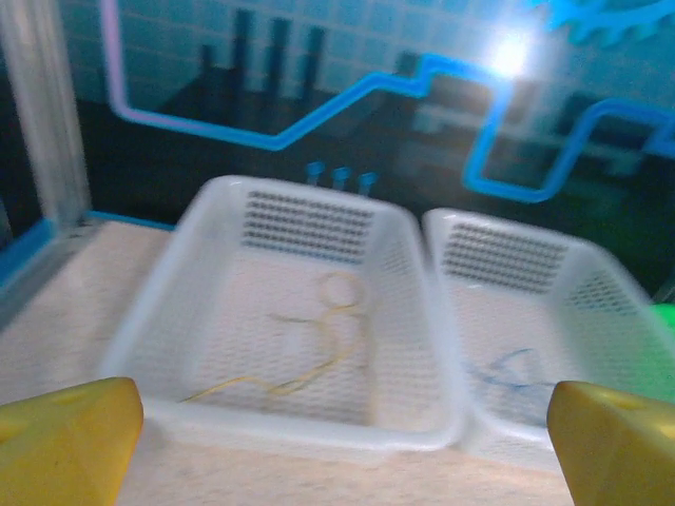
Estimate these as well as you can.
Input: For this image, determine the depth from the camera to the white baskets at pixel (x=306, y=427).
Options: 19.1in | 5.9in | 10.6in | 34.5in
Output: 10.6in
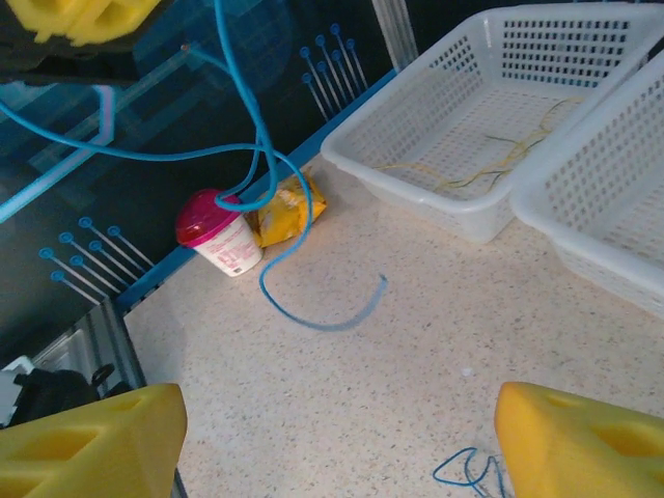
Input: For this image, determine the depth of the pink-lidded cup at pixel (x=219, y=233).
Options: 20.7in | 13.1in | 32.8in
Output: 20.7in
